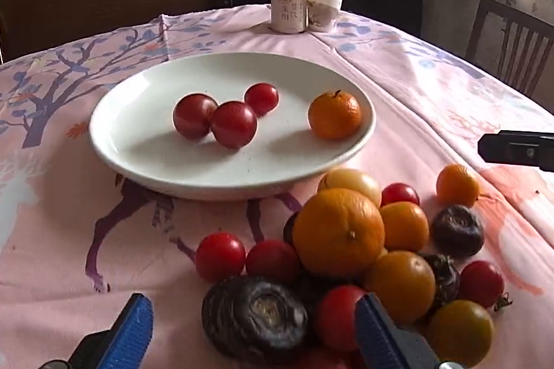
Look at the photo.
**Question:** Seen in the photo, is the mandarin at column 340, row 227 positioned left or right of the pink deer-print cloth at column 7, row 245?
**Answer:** right

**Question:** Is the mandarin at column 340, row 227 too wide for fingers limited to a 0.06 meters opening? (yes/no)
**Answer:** no

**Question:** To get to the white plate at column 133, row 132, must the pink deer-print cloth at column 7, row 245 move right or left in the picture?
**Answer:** right

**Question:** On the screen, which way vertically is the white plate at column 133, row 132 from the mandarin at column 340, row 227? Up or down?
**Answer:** up

